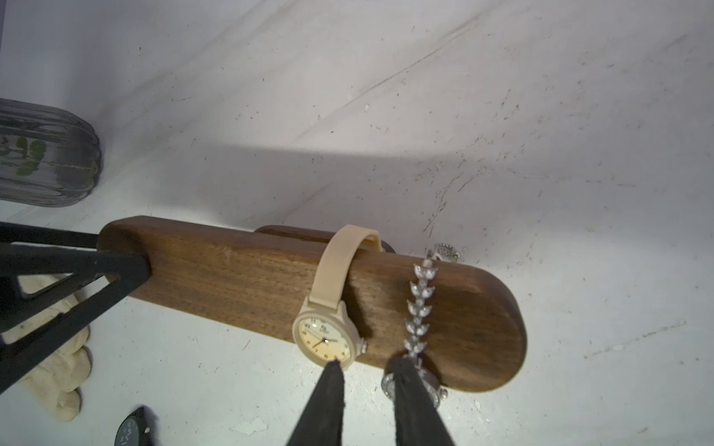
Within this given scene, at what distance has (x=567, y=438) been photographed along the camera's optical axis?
173 millimetres

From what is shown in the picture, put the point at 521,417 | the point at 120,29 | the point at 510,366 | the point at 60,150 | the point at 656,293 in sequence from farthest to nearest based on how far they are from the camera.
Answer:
the point at 120,29
the point at 60,150
the point at 521,417
the point at 656,293
the point at 510,366

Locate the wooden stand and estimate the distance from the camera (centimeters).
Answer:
(238,283), 15.4 centimeters

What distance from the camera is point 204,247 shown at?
0.159m

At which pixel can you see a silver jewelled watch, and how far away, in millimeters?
(419, 312), 115 millimeters

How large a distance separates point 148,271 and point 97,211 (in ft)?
0.750

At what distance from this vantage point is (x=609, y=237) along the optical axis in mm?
166

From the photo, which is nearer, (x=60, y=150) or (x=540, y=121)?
(x=540, y=121)

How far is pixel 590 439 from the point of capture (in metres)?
0.169

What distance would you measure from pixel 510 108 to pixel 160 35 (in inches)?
13.80

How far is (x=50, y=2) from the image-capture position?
14.63 inches

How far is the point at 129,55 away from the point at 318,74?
0.241m

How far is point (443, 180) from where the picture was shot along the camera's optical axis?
0.199m

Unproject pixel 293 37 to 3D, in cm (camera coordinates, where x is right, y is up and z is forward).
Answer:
(-5.5, 15.0, 24.3)

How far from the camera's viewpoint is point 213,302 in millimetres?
164

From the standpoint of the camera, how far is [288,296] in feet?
0.472

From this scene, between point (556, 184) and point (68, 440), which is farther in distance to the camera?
point (68, 440)

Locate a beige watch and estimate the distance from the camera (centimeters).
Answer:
(323, 337), 13.0 centimeters

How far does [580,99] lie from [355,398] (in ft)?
0.815

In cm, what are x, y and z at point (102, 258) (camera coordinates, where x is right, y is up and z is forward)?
(-13.7, -1.8, 15.8)
